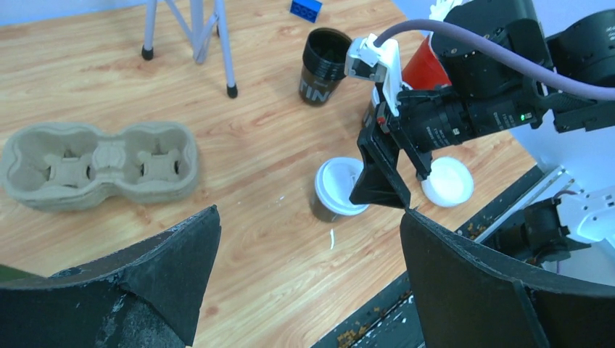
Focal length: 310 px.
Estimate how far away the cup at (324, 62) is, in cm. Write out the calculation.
Real size ≈ 13.8 cm
Edge pixels: (317, 105), (330, 28)
Apparent size = √((330 - 317)² + (105 - 28)²) = 78 px
Distance = focal length × real size / apparent size = 310 × 13.8 / 78 = 54.8 cm
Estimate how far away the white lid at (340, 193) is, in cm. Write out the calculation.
Real size ≈ 8.5 cm
Edge pixels: (336, 157), (343, 215)
Apparent size = √((343 - 336)² + (215 - 157)²) = 58 px
Distance = focal length × real size / apparent size = 310 × 8.5 / 58 = 45.4 cm
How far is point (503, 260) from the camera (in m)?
0.088
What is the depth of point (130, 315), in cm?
7.4
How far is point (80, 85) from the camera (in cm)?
51.6
